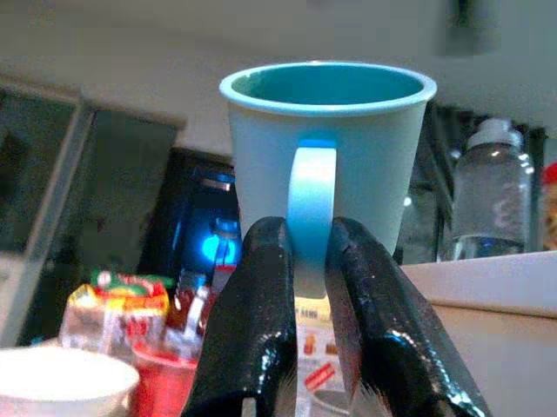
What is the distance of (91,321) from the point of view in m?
0.513

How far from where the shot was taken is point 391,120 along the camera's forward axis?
109 mm

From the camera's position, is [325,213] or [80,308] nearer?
[325,213]

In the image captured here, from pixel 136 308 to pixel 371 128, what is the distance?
1.694 feet

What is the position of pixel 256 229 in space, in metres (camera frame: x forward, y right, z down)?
(0.087, -0.005, 0.006)

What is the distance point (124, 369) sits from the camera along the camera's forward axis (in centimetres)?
41.7

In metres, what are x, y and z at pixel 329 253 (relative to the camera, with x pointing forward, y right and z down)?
(0.088, 0.013, 0.012)

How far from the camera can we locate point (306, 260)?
94 mm

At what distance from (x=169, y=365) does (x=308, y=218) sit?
401 millimetres

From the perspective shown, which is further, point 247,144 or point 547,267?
point 547,267

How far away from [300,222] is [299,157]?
0.020 metres

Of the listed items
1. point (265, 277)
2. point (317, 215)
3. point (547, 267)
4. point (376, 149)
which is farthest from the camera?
point (547, 267)

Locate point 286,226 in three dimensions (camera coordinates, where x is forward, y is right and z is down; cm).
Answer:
(9.2, 0.2, 0.6)

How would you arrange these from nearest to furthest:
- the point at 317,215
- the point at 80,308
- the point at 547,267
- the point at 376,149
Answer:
the point at 317,215
the point at 376,149
the point at 547,267
the point at 80,308

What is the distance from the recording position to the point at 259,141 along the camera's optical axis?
11.7 cm

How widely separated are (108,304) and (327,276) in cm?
52.3

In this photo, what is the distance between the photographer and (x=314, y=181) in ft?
0.308

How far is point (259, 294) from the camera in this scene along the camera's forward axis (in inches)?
2.44

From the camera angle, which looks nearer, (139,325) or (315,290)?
(315,290)

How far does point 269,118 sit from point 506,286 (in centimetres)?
24.1

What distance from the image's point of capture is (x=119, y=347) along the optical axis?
507mm

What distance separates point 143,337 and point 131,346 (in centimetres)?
1.9

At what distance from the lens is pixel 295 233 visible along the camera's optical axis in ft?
0.301
